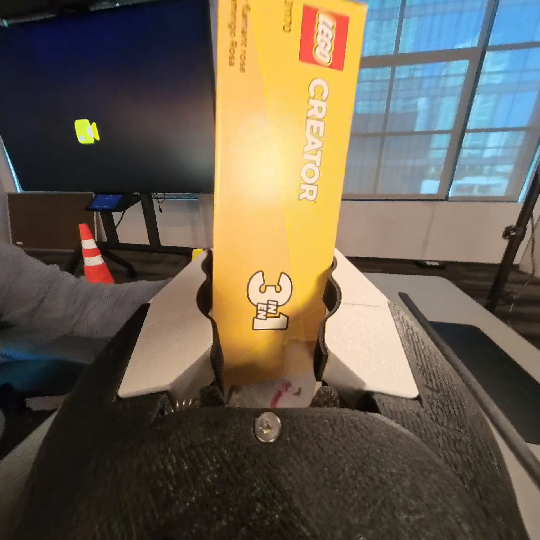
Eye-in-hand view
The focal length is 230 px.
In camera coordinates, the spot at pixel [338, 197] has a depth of 10 cm.
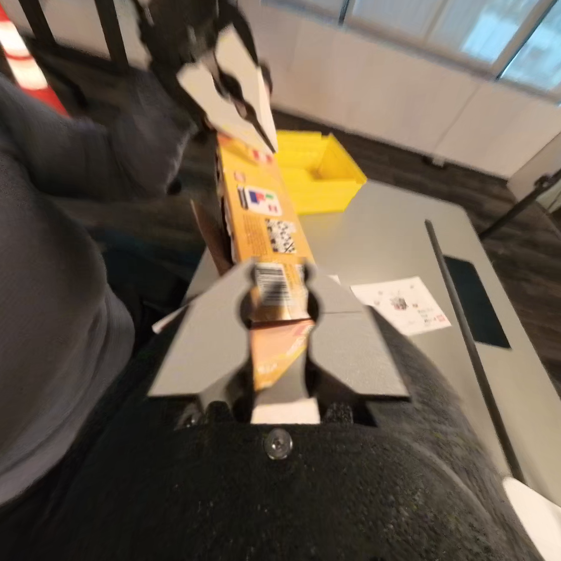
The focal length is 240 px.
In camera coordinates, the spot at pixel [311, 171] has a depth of 75 cm.
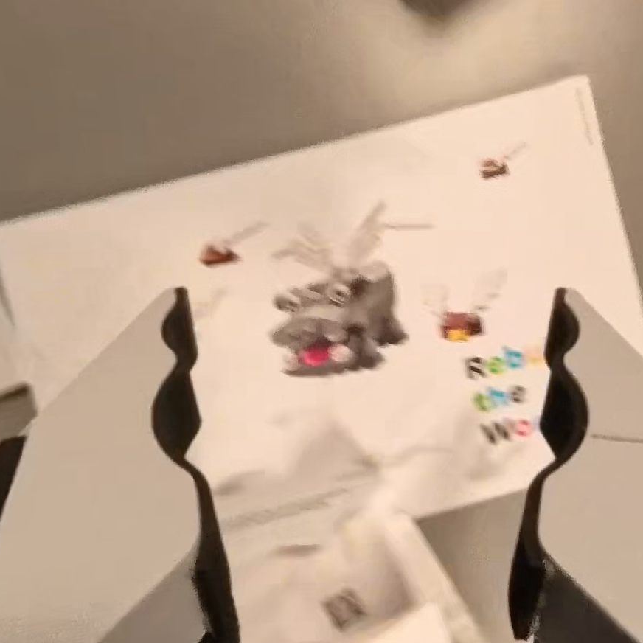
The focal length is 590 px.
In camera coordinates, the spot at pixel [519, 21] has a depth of 19 cm.
